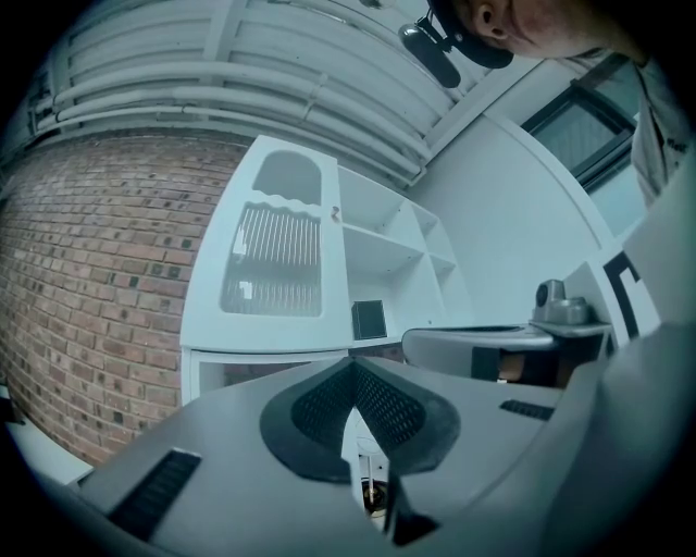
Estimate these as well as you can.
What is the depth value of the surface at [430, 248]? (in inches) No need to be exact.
Around 35 in.

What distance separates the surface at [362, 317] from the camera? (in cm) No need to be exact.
Depth: 48 cm.

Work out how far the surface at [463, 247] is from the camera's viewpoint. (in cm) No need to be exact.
Depth: 102 cm.

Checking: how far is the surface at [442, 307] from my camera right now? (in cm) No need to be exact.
Estimated at 55 cm.

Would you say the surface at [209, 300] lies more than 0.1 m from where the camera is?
Yes.

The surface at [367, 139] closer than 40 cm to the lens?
No.

